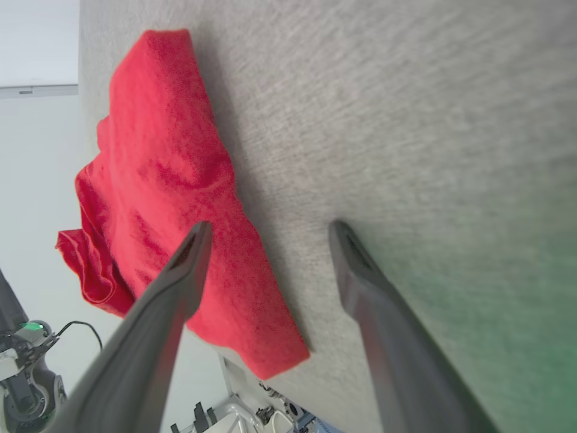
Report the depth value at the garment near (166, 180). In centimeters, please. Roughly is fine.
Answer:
13 cm
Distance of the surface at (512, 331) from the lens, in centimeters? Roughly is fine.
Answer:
7 cm
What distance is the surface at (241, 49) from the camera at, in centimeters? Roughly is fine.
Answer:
11 cm
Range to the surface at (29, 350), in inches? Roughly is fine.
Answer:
11 in
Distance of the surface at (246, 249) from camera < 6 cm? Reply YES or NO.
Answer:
NO
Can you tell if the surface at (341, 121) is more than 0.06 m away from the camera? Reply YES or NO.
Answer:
YES
